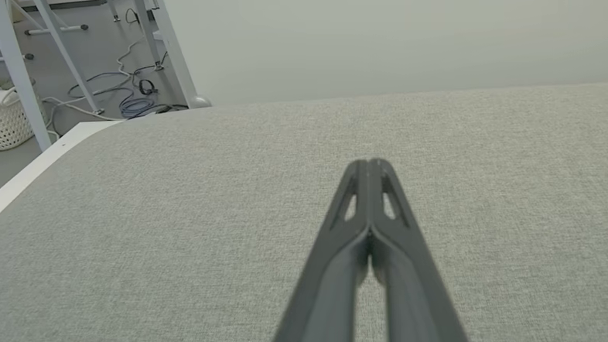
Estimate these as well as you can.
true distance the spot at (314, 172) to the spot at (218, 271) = 11.6 cm
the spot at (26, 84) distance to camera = 107.4 cm
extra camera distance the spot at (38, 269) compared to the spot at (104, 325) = 5.2 cm
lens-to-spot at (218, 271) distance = 28.3 cm
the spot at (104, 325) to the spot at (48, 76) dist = 201.9 cm
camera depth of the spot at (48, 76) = 189.2 cm
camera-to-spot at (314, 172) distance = 34.4 cm
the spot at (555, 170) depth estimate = 29.0 cm
